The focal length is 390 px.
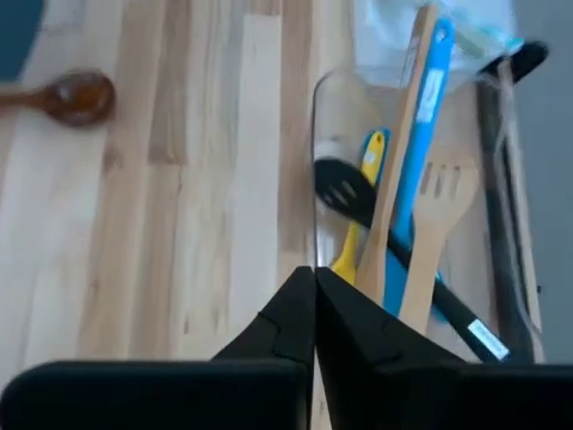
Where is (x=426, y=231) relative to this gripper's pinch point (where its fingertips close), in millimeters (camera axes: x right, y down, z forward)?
(110, -6, 220)

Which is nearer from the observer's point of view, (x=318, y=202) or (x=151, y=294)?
(x=151, y=294)

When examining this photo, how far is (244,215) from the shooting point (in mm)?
384

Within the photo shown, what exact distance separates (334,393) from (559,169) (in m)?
1.74

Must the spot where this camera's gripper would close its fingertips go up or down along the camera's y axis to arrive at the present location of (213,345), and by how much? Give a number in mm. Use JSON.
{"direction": "down", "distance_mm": 100}

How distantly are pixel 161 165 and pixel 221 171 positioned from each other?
59 millimetres

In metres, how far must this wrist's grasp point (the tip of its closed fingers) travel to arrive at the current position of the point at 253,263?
0.27

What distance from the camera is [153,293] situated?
356 millimetres

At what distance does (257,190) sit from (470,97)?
27.0 cm

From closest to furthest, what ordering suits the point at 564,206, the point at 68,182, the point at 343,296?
1. the point at 343,296
2. the point at 68,182
3. the point at 564,206

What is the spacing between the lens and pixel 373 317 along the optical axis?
0.07 meters

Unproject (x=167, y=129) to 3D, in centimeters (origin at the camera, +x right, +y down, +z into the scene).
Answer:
(-12.2, -8.7, 39.4)

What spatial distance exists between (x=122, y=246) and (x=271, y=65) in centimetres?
24.8

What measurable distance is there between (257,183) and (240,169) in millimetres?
23

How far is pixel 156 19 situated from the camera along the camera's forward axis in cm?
42.2

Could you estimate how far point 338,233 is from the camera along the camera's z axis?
1.287 ft

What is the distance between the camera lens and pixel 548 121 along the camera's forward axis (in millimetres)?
1517

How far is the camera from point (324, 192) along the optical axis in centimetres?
37.5

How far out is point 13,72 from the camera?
31.7 cm

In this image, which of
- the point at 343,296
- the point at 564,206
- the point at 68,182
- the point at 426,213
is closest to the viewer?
the point at 343,296

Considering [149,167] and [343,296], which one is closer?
[343,296]

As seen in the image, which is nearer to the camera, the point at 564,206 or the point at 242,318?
the point at 242,318

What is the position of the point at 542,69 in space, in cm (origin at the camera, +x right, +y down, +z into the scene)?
(102.4, -58.0, 157.0)

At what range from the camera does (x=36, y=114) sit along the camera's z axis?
379 mm

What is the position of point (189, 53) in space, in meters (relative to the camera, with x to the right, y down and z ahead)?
(-0.105, -0.175, 0.418)

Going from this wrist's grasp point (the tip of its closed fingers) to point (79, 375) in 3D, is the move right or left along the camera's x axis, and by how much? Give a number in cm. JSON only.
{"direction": "left", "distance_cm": 2.6}

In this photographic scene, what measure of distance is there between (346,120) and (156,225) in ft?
0.74
